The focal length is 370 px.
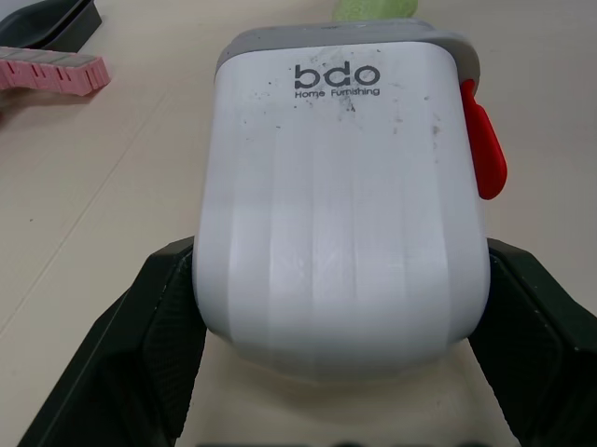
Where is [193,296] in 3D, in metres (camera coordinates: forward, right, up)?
(0.080, -0.023, -0.016)

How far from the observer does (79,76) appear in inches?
10.41

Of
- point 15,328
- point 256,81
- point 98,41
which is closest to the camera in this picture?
point 256,81

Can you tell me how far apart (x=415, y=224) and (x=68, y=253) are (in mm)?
176

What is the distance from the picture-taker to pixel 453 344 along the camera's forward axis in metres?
0.070

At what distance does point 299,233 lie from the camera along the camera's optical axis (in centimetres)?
7.1

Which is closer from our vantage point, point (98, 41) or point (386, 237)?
point (386, 237)

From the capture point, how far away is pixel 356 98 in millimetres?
82

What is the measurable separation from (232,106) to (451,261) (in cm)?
5.9

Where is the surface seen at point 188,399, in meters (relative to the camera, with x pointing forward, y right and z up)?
(0.075, -0.023, -0.037)

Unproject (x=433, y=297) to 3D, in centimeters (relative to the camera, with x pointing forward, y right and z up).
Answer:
(6.5, 2.4, -1.3)

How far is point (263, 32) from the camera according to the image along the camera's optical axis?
0.310 ft

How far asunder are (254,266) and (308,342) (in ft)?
0.056

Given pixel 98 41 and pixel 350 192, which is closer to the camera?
pixel 350 192

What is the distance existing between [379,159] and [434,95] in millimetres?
22

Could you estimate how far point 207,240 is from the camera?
0.074 m

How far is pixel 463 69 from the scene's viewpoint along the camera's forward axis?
3.74 inches

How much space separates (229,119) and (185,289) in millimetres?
40

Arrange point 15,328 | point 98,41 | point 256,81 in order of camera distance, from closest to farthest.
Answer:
point 256,81
point 15,328
point 98,41

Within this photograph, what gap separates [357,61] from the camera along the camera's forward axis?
85 millimetres

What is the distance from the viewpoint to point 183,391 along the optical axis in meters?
0.072

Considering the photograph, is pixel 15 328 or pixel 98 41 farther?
pixel 98 41

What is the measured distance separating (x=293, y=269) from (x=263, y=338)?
14 mm
